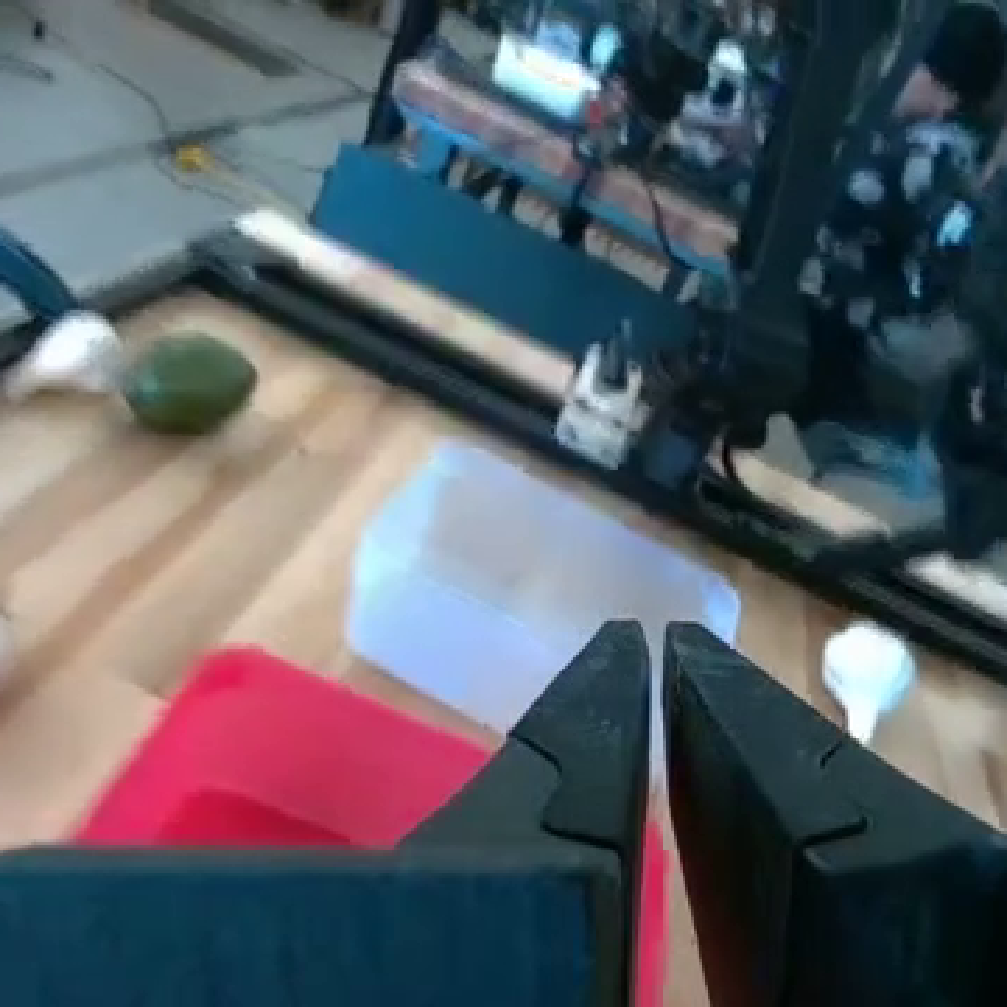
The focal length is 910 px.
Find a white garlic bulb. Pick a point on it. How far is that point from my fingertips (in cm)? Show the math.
Where the fingertips would meet: pixel (663, 670), depth ≈ 11.0 cm
White garlic bulb: pixel (868, 661), depth ≈ 55.3 cm
Forward = object depth - fingertip depth = 55.3 - 11.0 = 44.3 cm
Right of the fingertips ≈ 16.7 cm
Down from the fingertips ≈ 7.2 cm
Total distance = √(forward² + right² + down²) = √(44.3² + 16.7² + 7.2²) = 47.9 cm
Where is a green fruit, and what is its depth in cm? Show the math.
Position in the image: (191, 379)
Edges: (147, 425), (228, 344)
Span in pixels = √((228 - 147)² + (425 - 344)²) = 115 px
Real span ≈ 6.4 cm
Distance from the camera = focal length × real span / span in pixels = 910 × 6.4 / 115 = 50.6 cm
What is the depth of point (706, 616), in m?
0.505
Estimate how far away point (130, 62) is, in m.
3.522
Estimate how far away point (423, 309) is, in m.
0.770
